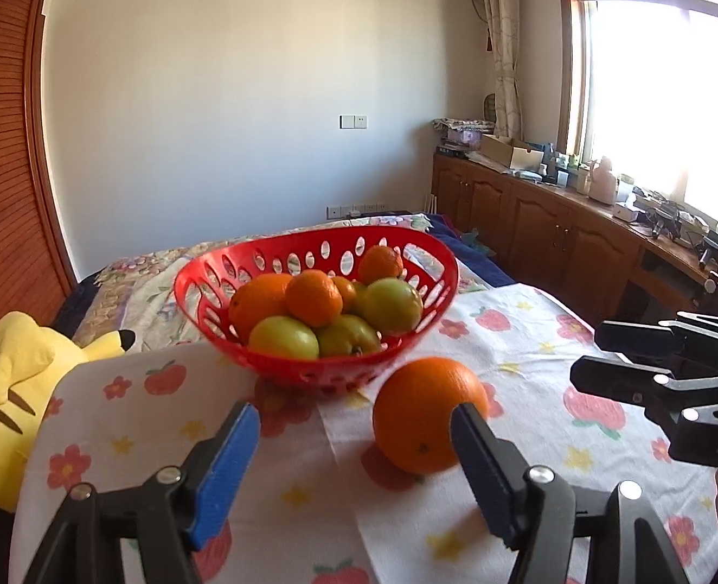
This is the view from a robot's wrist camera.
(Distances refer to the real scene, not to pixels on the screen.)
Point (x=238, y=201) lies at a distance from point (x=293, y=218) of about 0.37 m.
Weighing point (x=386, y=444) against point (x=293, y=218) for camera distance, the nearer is point (x=386, y=444).
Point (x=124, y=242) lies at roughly 1.72 m from the camera.
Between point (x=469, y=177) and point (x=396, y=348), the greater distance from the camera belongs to point (x=469, y=177).
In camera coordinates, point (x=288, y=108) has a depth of 1.71 m.
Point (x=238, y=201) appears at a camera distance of 1.90 m.
